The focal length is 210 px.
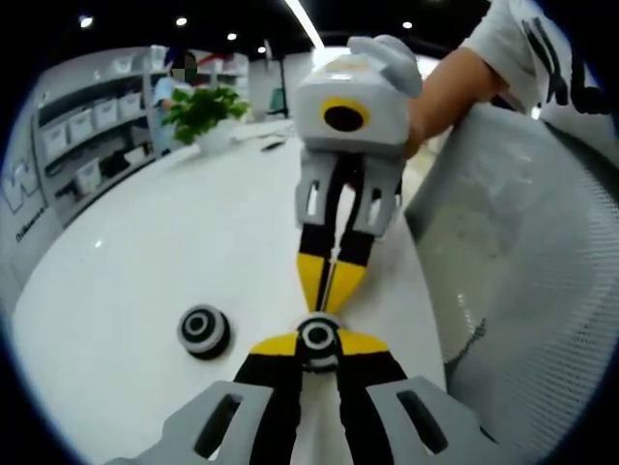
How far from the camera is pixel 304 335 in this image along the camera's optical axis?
4.84 inches

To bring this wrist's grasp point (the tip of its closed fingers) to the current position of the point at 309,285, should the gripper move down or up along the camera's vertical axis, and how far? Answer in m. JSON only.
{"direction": "up", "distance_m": 0.024}

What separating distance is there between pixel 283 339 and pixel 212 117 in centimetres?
78.6

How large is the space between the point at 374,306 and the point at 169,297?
20.0cm

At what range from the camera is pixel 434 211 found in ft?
0.792

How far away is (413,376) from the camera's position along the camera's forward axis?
4.16 inches

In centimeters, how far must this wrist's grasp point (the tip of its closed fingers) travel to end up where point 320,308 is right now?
3.2

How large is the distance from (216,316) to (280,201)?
21.1 centimetres

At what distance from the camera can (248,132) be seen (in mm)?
1112

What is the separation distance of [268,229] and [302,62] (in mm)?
5328

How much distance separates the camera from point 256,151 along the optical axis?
631 millimetres

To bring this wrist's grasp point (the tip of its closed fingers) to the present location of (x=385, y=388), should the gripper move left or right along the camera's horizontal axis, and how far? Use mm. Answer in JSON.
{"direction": "right", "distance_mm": 22}

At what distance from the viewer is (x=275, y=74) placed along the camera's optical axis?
346.5 centimetres

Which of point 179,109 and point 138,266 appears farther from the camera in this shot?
point 179,109

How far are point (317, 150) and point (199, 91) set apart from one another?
0.752 meters

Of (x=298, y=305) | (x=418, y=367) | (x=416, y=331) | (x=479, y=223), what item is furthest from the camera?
(x=479, y=223)

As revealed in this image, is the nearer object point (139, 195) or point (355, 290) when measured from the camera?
point (355, 290)

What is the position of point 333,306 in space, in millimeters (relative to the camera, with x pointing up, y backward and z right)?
(-50, -141, 15)

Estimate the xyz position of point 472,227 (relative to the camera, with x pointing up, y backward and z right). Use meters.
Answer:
(0.013, -0.205, 0.205)

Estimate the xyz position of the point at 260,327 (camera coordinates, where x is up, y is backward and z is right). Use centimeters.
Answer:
(-7.2, -14.7, -4.1)

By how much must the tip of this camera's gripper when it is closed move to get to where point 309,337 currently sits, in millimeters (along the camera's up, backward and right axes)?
(-7, -7, -6)

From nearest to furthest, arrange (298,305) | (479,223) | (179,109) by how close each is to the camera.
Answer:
(298,305), (479,223), (179,109)

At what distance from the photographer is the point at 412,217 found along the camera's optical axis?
0.898 feet

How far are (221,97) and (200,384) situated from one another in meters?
0.839

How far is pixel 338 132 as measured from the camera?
11.8 cm

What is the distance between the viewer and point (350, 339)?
0.097 meters

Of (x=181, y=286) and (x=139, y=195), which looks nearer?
(x=181, y=286)
